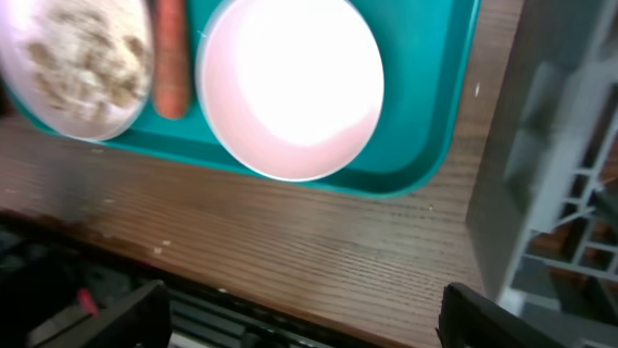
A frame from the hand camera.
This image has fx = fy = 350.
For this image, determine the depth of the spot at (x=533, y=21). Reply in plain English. The spot at (x=533, y=21) appears at a camera distance of 7.1 in.
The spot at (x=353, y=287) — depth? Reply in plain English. The depth of the spot at (x=353, y=287) is 11.9 in.
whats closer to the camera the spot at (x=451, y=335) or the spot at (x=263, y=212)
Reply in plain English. Between the spot at (x=451, y=335) and the spot at (x=263, y=212), the one that comes first in depth is the spot at (x=451, y=335).
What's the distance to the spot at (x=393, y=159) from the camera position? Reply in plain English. The depth of the spot at (x=393, y=159) is 10.0 in.
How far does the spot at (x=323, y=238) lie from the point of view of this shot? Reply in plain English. Along the camera's viewing axis, the spot at (x=323, y=238) is 11.7 in out.
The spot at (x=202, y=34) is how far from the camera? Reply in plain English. The scene depth at the spot at (x=202, y=34) is 10.6 in.
